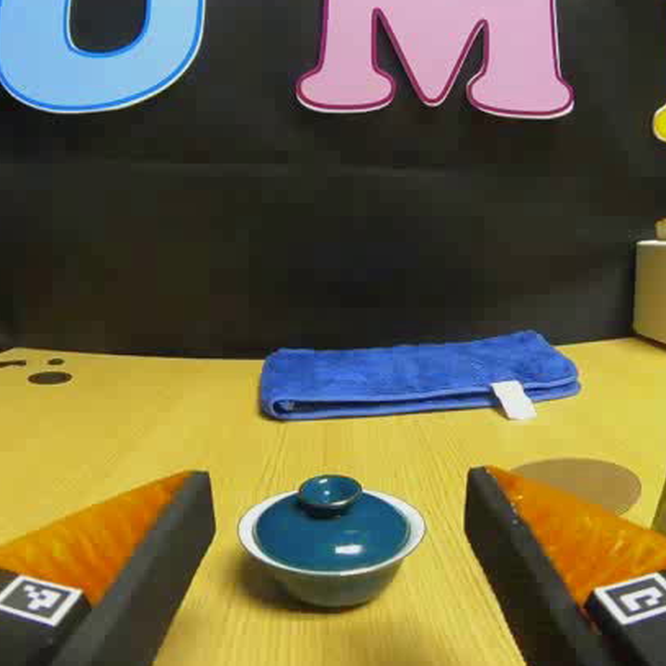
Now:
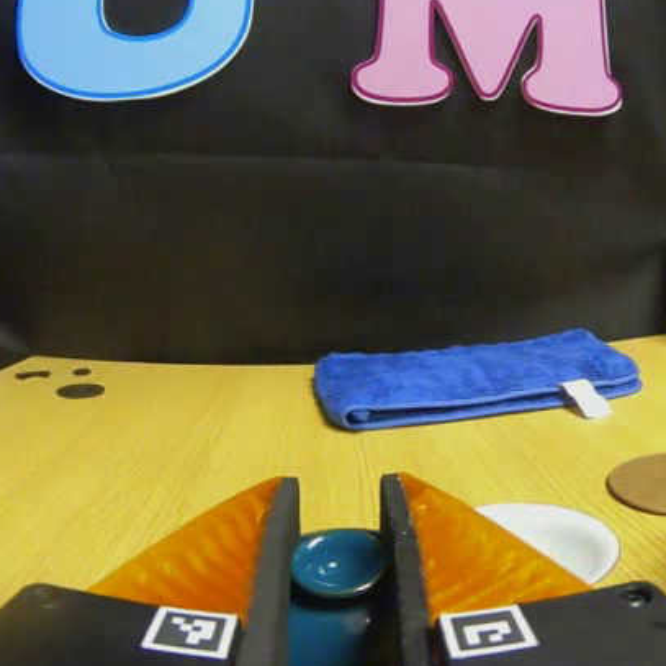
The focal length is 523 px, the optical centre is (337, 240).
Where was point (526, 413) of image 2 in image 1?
[450, 411]
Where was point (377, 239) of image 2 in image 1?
[325, 241]
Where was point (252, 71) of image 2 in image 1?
[207, 82]
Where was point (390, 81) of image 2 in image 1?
[333, 89]
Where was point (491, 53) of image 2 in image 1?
[435, 59]
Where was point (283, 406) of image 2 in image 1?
[227, 397]
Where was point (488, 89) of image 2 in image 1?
[432, 95]
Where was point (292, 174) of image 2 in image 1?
[243, 179]
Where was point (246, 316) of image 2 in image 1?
[204, 313]
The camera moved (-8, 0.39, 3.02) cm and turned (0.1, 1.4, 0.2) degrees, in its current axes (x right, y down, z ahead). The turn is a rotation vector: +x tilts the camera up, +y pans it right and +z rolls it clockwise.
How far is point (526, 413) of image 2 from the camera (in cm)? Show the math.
Match in image 1: (450, 411)
Lens distortion: too large to triangulate
Estimated depth ≈ 46.1 cm
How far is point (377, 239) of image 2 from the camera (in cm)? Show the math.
Match in image 1: (325, 241)
Lens distortion: small
Corrected for the turn = (325, 241) rotated by (-0.1, -1.4, -0.2) degrees = (312, 242)
Shift in x = 312 − 377 = -65 px
Pixels from centre = 312 − 337 = -25 px
Depth = (focal length × move right − pixels from centre × move ahead) / shift = (523 × (-8) − (-25) × 3.02) / (-65) = (-4184 − (-75.5)) / (-65) = -4108.5 / (-65) = 63.2 cm
